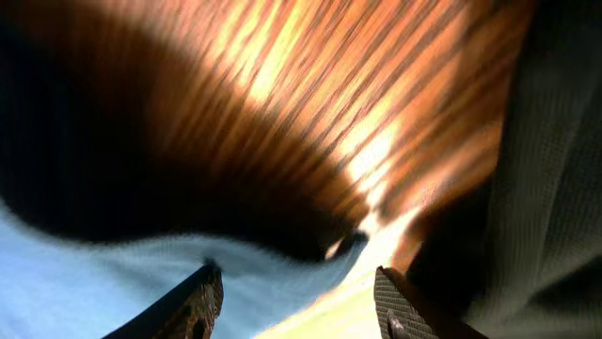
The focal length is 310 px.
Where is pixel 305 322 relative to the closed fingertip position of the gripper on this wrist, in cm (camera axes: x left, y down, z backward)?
(-0.4, 4.6, -6.5)

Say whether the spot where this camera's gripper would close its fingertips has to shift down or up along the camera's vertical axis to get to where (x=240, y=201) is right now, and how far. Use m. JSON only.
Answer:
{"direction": "up", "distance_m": 0.023}

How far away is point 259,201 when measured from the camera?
104 mm

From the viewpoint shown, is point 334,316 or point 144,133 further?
point 334,316

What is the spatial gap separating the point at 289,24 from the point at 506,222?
6.8 cm

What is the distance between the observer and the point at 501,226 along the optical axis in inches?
2.87

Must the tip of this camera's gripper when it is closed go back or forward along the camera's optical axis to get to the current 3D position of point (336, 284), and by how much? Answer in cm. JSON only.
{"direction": "forward", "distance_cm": 3.3}

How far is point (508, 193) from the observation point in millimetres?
69

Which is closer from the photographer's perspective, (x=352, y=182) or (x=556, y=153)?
(x=556, y=153)

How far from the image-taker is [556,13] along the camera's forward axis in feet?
0.17

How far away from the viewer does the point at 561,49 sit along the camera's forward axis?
0.170 feet

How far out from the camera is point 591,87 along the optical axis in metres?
0.05

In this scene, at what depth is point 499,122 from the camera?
7.0 centimetres

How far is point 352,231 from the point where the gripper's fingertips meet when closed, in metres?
0.03

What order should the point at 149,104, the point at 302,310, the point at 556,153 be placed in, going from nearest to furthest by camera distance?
the point at 556,153 < the point at 149,104 < the point at 302,310

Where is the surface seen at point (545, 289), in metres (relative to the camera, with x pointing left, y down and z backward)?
(-0.067, 0.033, -0.082)

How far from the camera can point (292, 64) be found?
0.07m

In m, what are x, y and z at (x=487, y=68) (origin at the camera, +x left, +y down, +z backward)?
(-0.040, -0.021, -0.063)

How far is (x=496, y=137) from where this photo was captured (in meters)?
0.07

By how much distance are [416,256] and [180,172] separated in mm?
85

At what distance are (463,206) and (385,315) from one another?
39 mm

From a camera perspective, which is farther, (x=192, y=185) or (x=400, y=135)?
(x=192, y=185)

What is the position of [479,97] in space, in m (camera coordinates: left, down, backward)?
(-0.040, -0.016, -0.067)

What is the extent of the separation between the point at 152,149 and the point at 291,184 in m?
0.04

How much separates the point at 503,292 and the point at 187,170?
9.9cm

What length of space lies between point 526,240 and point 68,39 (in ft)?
0.41

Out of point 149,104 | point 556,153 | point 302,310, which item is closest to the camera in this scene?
point 556,153
